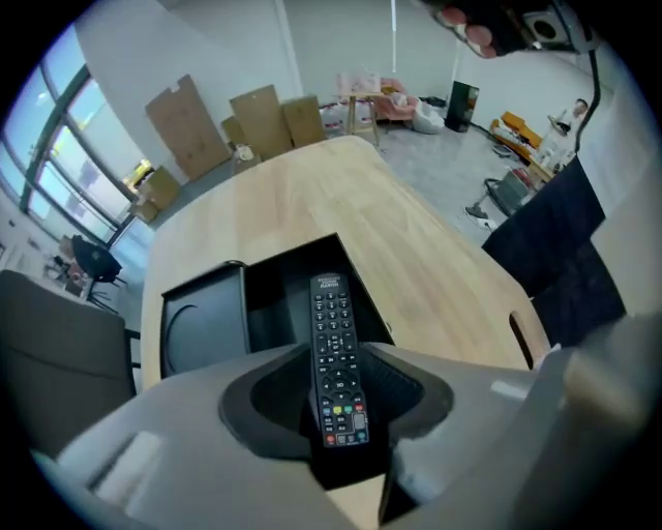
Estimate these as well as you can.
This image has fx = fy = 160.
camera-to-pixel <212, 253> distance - 26.2 cm.
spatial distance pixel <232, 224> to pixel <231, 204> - 7.9 cm.
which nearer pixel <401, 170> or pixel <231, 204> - Pixel <231, 204>.
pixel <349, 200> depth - 27.8 cm.
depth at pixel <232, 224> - 29.2 cm.
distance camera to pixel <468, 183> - 122.2 cm.
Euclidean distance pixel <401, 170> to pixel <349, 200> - 154.7 cm.
